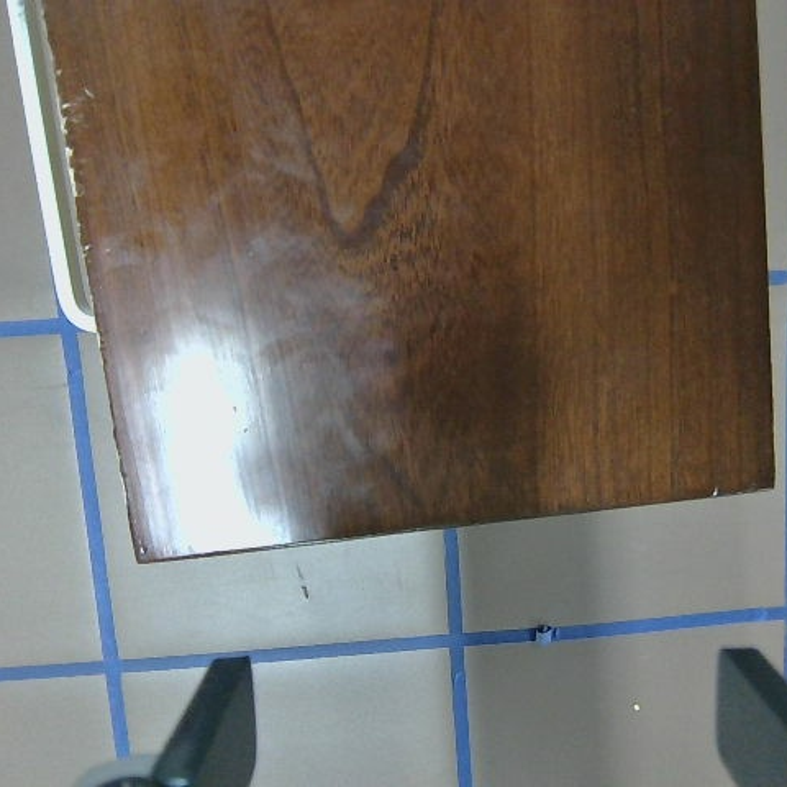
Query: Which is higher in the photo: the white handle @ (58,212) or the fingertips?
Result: The white handle @ (58,212).
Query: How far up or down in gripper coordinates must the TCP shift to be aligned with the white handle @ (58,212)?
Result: 4.6 in up.
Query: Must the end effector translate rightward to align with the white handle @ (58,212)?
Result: No.
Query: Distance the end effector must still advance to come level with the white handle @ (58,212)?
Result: 7.3 in.
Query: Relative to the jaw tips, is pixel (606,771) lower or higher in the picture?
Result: Lower.
